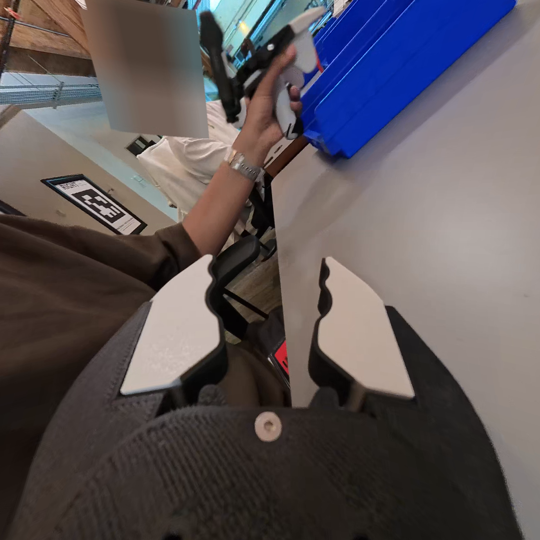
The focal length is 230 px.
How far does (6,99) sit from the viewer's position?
8.959 ft

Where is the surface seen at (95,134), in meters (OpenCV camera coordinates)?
(-2.861, -2.219, 3.720)

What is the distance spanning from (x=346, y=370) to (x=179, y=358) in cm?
5.0

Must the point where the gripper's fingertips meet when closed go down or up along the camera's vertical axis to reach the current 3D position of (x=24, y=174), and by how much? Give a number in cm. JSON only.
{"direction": "up", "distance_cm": 136.3}

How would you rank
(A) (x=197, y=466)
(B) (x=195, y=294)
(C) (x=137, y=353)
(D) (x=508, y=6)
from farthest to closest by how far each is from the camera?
(D) (x=508, y=6) > (B) (x=195, y=294) > (C) (x=137, y=353) > (A) (x=197, y=466)

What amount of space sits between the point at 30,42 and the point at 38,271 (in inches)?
184.36

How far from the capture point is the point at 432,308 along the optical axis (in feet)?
0.540

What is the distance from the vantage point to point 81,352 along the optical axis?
0.223m

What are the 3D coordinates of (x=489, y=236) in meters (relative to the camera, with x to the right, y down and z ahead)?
(0.160, -0.025, 0.165)

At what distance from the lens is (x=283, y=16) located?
450.3 centimetres

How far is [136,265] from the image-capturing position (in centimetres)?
37.5

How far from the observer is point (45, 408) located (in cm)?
18.2

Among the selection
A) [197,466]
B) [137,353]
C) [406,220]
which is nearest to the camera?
[197,466]

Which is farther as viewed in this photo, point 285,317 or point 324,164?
point 324,164

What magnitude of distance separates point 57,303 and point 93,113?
5402 mm

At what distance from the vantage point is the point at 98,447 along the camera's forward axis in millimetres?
50

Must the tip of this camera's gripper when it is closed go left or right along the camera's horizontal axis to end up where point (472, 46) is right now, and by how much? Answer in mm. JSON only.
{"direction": "right", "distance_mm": 285}

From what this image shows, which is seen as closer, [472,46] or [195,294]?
[195,294]

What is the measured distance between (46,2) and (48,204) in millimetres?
3089

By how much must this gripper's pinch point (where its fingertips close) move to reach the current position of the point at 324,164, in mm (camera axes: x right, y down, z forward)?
(111, -206, 311)

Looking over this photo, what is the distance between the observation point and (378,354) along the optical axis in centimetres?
7.2

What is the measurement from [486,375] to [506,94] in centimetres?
28.3

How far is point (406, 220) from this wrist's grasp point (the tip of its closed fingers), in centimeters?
16.6

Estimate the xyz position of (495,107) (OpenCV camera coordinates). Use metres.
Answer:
(0.227, -0.164, 0.229)

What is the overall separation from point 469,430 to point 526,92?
1.061ft

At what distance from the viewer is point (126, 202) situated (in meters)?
3.668
